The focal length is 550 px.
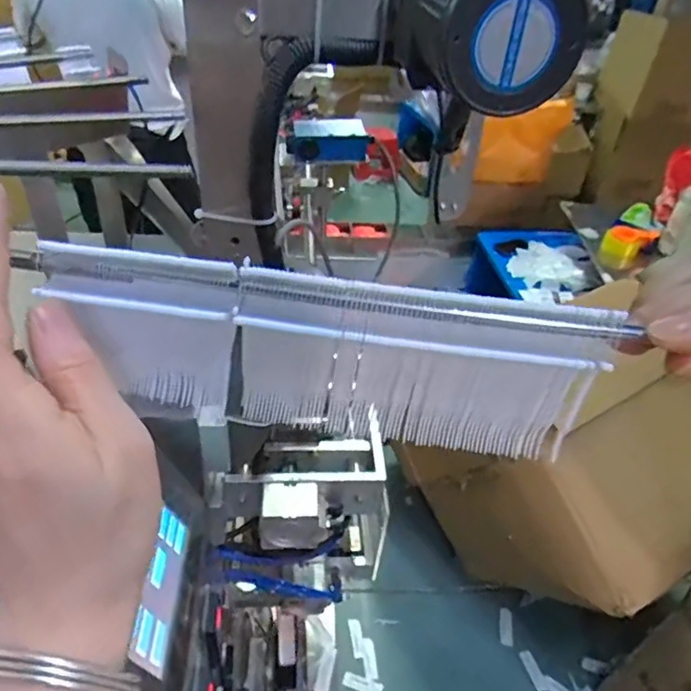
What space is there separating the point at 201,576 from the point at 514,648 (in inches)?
41.37

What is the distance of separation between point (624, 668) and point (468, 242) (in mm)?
1485

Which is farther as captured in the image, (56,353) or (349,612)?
(349,612)

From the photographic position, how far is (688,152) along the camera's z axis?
1.688 m

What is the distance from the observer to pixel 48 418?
0.171 m

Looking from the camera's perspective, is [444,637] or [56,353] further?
[444,637]

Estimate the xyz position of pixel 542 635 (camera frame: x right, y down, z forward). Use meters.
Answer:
(0.488, 0.719, 1.365)

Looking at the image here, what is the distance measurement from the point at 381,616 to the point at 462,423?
128.4 centimetres

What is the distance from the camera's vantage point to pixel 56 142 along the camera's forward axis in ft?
1.724

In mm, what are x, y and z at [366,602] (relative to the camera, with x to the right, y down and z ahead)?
(52, 638, 1368)

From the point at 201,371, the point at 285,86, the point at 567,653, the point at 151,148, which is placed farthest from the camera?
the point at 567,653

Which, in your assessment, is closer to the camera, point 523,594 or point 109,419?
point 109,419

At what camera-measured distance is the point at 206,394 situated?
0.825 feet

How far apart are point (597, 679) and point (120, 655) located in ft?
4.695

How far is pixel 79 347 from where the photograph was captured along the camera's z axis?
0.201 meters

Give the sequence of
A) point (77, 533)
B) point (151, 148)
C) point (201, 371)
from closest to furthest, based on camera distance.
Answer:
point (77, 533), point (201, 371), point (151, 148)

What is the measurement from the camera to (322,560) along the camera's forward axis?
90.7cm

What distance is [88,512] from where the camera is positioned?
18.2 centimetres

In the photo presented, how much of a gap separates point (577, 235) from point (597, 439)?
1.020 metres

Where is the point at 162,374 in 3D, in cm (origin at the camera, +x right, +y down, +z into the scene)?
(-8.4, 1.3, 25.1)

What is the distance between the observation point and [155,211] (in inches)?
24.51

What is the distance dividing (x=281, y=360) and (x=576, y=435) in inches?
39.60

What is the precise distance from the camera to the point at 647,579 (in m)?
1.027
